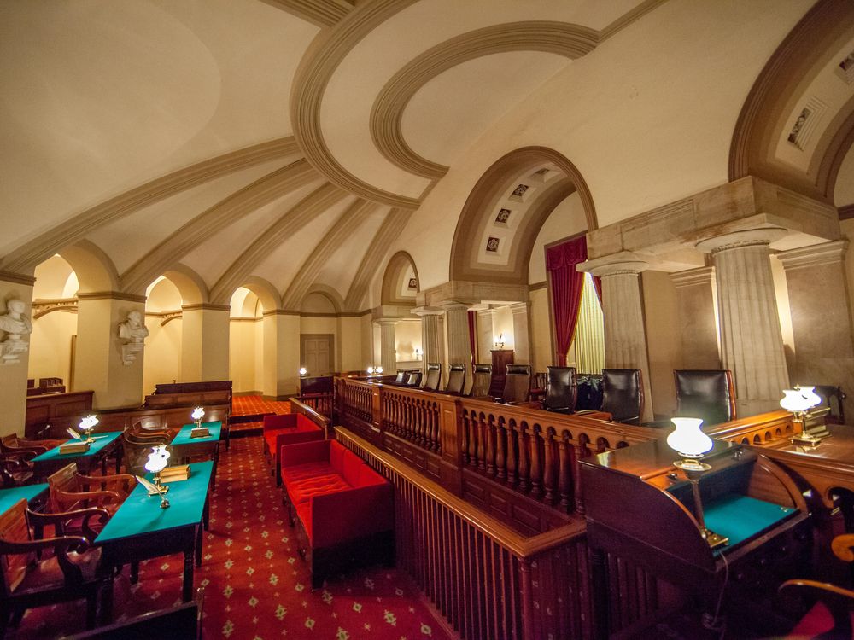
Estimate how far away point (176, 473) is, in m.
3.432
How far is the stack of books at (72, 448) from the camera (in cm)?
447.1
